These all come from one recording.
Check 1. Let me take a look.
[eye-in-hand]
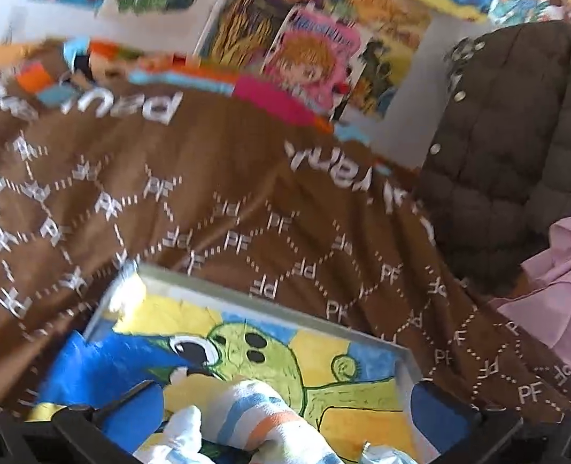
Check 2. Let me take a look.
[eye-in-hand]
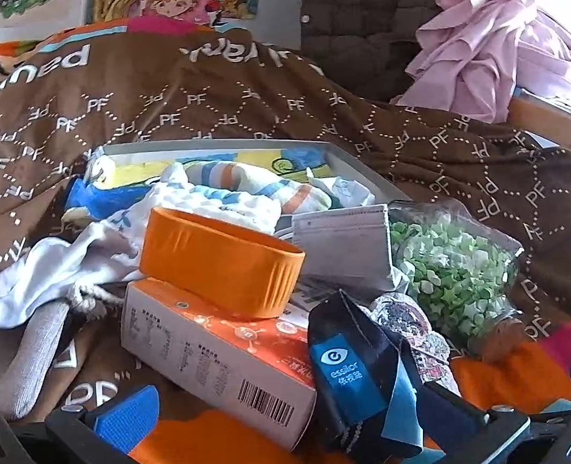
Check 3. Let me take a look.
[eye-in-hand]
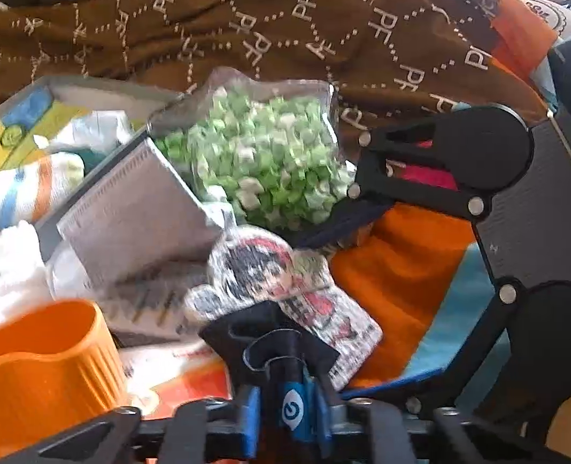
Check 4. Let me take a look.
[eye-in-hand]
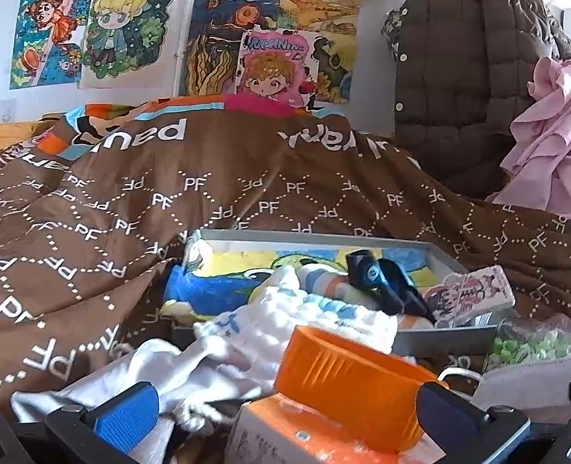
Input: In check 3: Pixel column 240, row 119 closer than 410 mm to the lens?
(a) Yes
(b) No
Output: a
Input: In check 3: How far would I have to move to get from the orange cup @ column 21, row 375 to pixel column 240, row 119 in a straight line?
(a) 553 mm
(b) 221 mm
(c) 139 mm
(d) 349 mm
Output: b
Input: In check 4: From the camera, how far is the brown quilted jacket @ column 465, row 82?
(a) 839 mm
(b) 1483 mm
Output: a
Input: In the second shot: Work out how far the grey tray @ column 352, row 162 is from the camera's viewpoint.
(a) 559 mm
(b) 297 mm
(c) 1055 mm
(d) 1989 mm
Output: a
